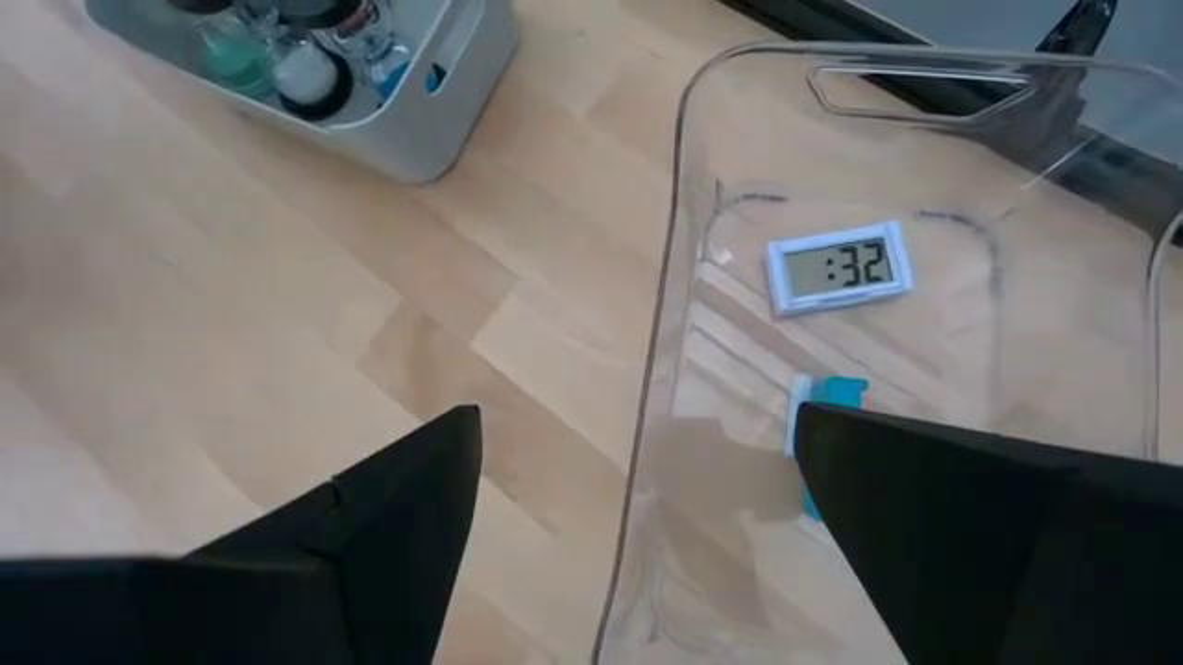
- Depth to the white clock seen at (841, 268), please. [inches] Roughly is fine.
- 11 inches
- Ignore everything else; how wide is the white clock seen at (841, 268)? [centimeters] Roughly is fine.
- 4 centimeters
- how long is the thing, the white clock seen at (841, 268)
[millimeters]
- 67 millimeters
